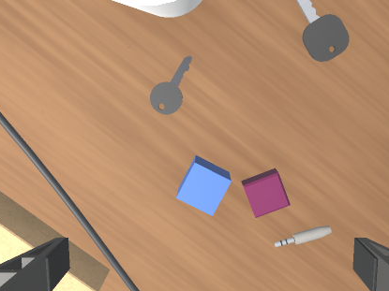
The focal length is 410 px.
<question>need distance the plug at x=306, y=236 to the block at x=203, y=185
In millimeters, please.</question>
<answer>approx. 81 mm</answer>
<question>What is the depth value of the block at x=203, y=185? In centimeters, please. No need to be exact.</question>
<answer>approx. 25 cm</answer>
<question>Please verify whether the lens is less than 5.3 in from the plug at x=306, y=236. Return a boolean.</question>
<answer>false</answer>
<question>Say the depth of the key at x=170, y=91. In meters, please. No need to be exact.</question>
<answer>approx. 0.26 m</answer>
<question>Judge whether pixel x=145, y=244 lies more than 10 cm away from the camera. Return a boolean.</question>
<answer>true</answer>
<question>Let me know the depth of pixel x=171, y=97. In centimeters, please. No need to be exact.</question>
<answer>approx. 26 cm</answer>
